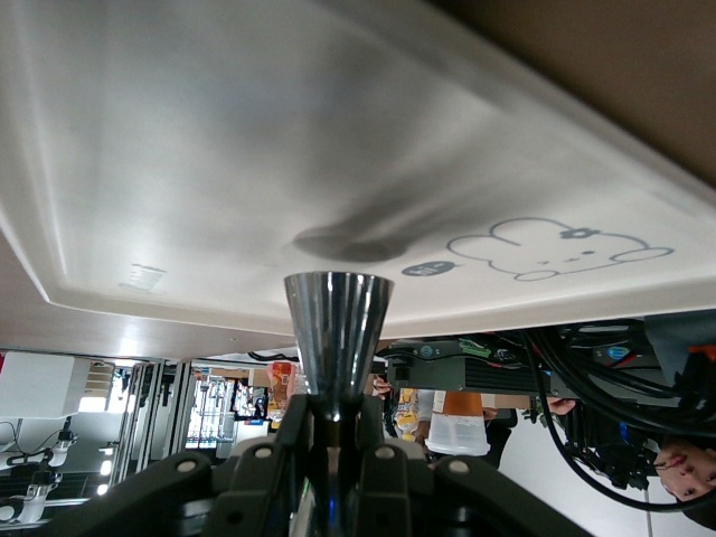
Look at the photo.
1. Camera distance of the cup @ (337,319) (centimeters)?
Depth: 13.9 cm.
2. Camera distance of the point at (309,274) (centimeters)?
Depth: 14.0 cm.
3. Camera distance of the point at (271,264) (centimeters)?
Depth: 19.0 cm.
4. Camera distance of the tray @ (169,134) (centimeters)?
Depth: 9.0 cm.
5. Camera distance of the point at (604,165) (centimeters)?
Depth: 9.2 cm.
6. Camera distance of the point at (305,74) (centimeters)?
Depth: 7.0 cm.
